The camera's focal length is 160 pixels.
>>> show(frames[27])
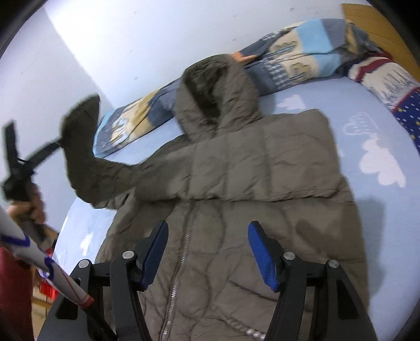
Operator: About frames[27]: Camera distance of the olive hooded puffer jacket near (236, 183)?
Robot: 9.8 inches.
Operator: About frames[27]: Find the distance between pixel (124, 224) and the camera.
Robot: 13.1 inches.
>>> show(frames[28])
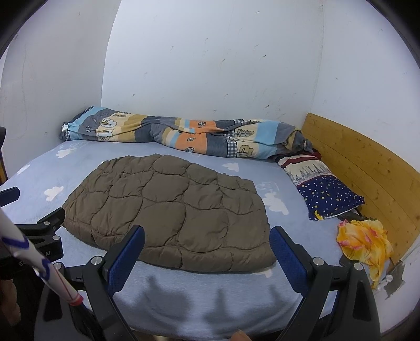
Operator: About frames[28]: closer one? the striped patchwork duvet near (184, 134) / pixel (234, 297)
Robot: Pixel (234, 297).
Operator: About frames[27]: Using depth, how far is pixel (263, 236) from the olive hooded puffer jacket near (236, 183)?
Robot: 6.3 inches.
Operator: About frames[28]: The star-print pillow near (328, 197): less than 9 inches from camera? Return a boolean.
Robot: False
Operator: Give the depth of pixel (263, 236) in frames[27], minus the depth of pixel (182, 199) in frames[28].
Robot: -10.6 inches.
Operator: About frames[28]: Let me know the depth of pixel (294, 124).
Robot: 50.4 inches.
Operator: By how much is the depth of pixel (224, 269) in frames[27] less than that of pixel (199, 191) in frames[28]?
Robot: 8.0 inches.
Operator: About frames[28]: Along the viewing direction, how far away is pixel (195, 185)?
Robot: 16.1 inches.
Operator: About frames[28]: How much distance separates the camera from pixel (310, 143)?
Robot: 39.1 inches.
